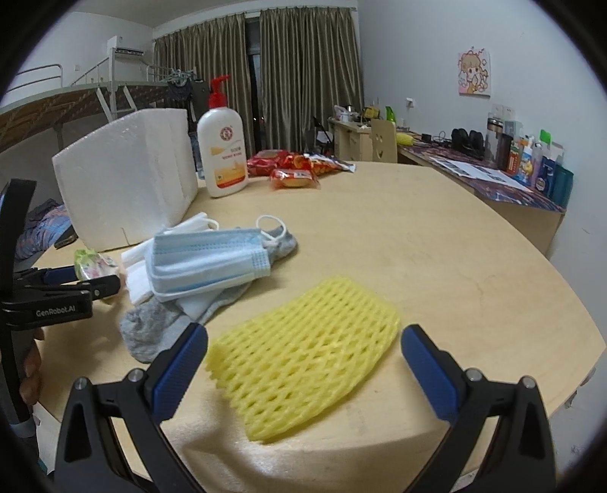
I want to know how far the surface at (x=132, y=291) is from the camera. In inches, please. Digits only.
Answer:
6.6
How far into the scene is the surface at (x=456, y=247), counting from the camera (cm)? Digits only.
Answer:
21.8
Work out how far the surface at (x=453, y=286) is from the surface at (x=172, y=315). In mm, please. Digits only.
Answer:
228
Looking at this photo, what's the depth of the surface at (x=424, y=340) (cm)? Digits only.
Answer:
8.9
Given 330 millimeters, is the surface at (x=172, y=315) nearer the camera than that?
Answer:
Yes
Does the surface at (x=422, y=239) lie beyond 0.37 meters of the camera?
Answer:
No
